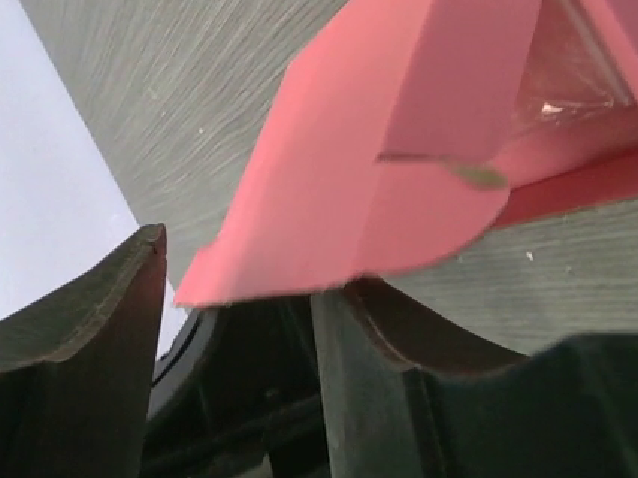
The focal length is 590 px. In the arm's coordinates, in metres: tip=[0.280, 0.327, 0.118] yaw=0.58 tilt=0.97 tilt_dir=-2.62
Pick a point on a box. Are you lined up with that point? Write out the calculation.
Box: pixel (440, 117)
Spot straight below the gripper: (498, 104)
Error right in the image ~ 0.025 m, ignoring height (the point only appears left of the landing spot because of the viewpoint)
Error up in the image ~ 0.048 m, ignoring height (the point only appears below the landing spot because of the viewpoint)
Image right, in the arm's axes = (cos(yaw), sin(yaw)) = (cos(0.58), sin(0.58)) = (0.836, 0.548)
Image up, in the arm's axes = (-sin(yaw), cos(yaw)) = (-0.548, 0.836)
Move = error right * image right + error up * image up = 0.025 * (0.836, 0.548) + 0.048 * (-0.548, 0.836) = (-0.005, 0.054) m
New position = tip + move = (0.280, 0.327) + (-0.005, 0.054) = (0.275, 0.381) m
Length of the move = sqrt((-0.005)**2 + 0.054**2) = 0.054 m
Lined up (within 0.02 m)? 0.054 >= 0.02, so no
